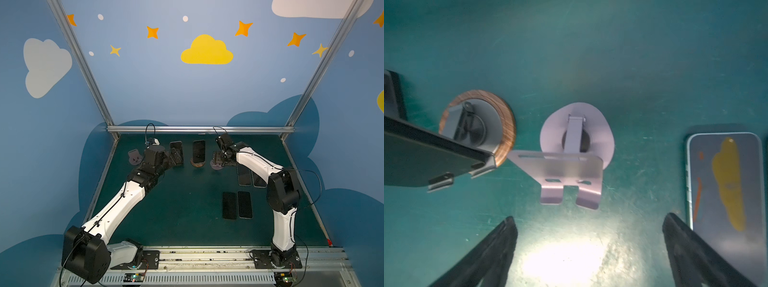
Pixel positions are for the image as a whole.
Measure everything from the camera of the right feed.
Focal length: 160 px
how much further forward from fingertips to the black phone at column 404, row 159
Roughly is fine.

About 3 cm along the axis.

how much further forward from fingertips to the wood-rimmed stand at column 506, row 134
Roughly is fine.

About 11 cm along the axis.

sideways and vertical correction to aim the gripper at the wood-rimmed stand at column 506, row 134? Roughly is fine.

Move 9 cm left and 0 cm up.

Figure out whether the black phone at column 404, row 159 lies left or right of the hand.

Pretty sure it's left.

